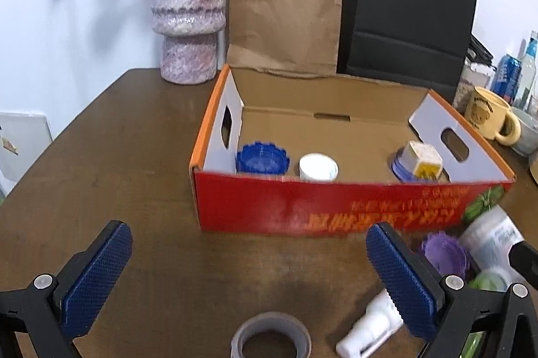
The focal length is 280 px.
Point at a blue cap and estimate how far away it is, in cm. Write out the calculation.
Location: (258, 157)
Edges: (237, 156), (289, 160)
Apparent size = sqrt((289 - 237)^2 + (160 - 156)^2) = 52 px
Actual size: about 5.4 cm
Distance from the camera = focal length * actual size / apparent size = 280 * 5.4 / 52 = 29.1 cm
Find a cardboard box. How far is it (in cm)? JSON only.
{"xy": [356, 121], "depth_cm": 40.4}
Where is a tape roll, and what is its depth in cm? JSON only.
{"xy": [284, 324], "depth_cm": 14.3}
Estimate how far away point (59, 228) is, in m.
0.21
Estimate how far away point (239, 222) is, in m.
0.21
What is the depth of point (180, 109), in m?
0.41
